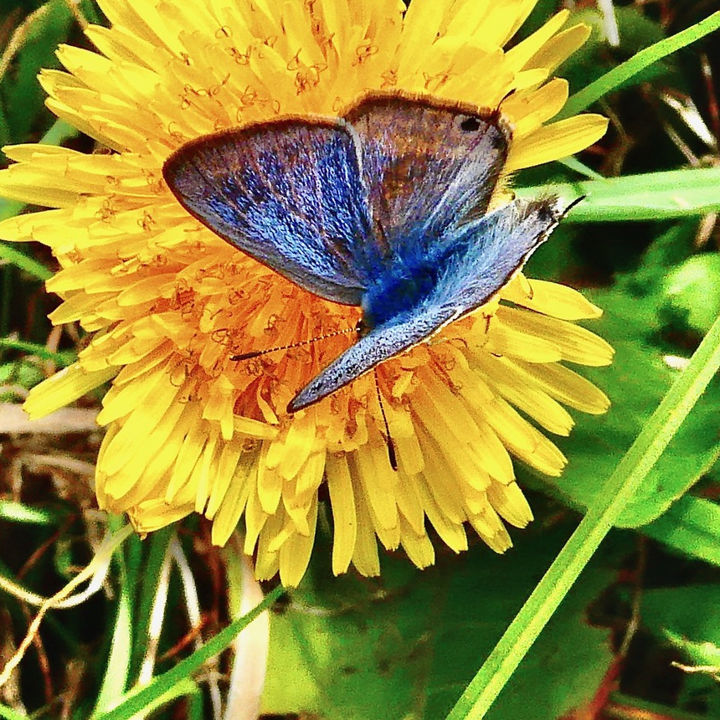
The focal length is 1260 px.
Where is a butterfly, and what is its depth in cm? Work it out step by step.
Position in the image: (368, 216)
Opposite edges: (166, 179), (542, 241)
Size in pixels = sqrt((542 - 166)**2 + (241 - 179)**2) = 381 px
Actual size ~ 2.4 cm
Distance = focal length * actual size / size in pixels = 1260 * 2.4 / 381 = 7.9 cm
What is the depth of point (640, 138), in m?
0.110
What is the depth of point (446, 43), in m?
0.082
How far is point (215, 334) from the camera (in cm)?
8.6
